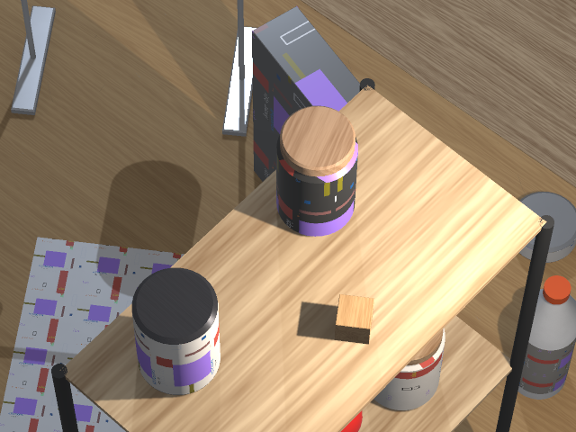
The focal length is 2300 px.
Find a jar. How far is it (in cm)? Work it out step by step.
Pixel: (316, 171)
Edges: (276, 171), (356, 171)
Size in the image = 356 - 276 = 80 px
Actual size ≈ 7.2 cm
Depth = focal length * actual size / size in the image = 2300 * 7.2 / 80 = 207.0 cm
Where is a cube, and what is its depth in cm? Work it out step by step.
Pixel: (354, 319)
Edges: (351, 341), (356, 296)
Size in the image = sqrt((356 - 351)^2 + (341 - 296)^2) = 45 px
Actual size ≈ 4.1 cm
Depth = focal length * actual size / size in the image = 2300 * 4.1 / 45 = 209.6 cm
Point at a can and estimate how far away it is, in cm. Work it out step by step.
Pixel: (176, 330)
Edges: (135, 335), (218, 327)
Size in the image = sqrt((218 - 135)^2 + (335 - 327)^2) = 83 px
Actual size ≈ 7.2 cm
Depth = focal length * actual size / size in the image = 2300 * 7.2 / 83 = 199.5 cm
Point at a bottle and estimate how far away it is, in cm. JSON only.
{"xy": [550, 341], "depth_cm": 258.6}
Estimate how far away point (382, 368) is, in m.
2.06
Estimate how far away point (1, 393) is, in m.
2.72
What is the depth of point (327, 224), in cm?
210.5
